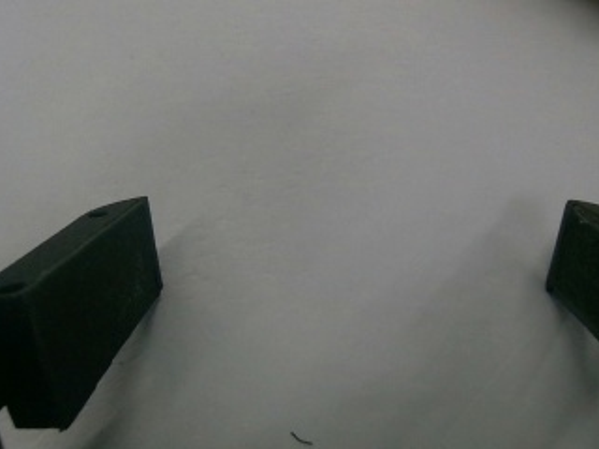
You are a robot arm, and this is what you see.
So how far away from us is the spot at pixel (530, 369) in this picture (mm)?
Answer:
88 millimeters.
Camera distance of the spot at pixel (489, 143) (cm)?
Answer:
11.3 centimeters.
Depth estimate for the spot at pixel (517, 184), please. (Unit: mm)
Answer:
107 millimeters.
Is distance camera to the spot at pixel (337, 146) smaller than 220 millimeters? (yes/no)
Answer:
Yes.
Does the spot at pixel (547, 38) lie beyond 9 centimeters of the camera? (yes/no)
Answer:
Yes.
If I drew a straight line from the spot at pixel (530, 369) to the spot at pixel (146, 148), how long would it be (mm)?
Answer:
112 millimeters.
